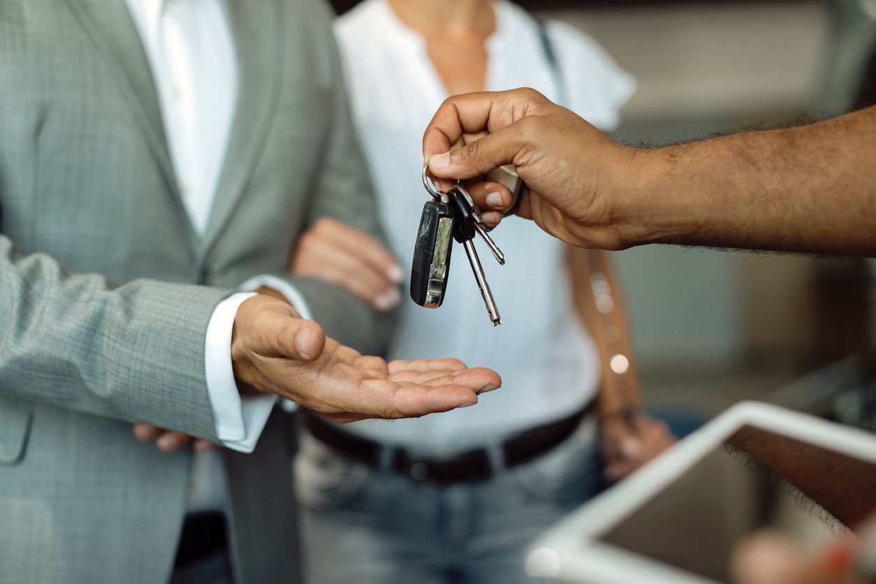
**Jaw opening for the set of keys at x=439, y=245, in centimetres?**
5.3 centimetres

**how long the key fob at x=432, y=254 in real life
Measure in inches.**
2.7 inches

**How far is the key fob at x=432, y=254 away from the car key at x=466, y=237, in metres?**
0.026 metres

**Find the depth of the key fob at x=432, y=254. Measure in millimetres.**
681 millimetres

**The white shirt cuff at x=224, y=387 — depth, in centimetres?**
70.5 centimetres

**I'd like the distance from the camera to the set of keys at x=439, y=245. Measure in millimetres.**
679 millimetres

